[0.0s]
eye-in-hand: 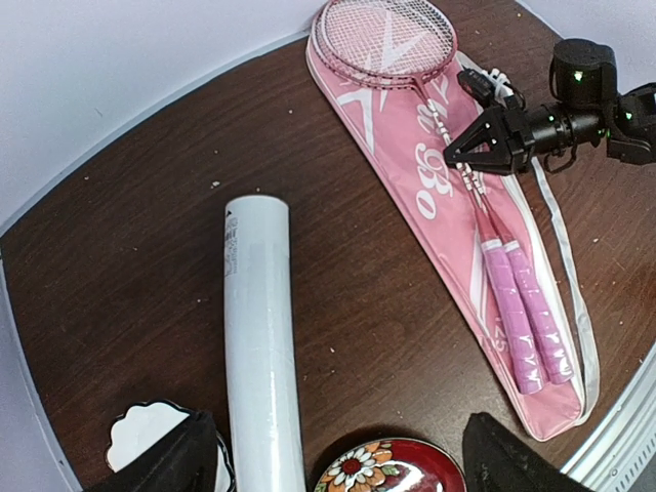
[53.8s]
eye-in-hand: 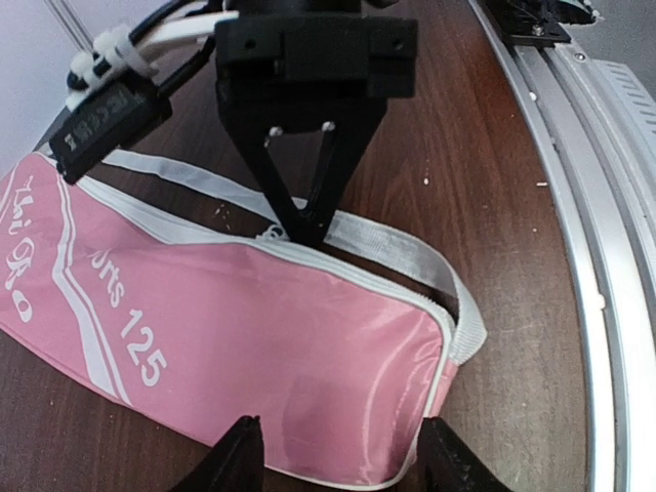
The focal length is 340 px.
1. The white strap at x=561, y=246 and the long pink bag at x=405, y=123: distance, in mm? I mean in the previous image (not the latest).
About 261 mm.
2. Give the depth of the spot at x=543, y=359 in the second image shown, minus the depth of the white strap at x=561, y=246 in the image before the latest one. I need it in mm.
-252 mm.
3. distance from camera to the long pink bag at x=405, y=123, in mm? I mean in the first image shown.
About 424 mm.
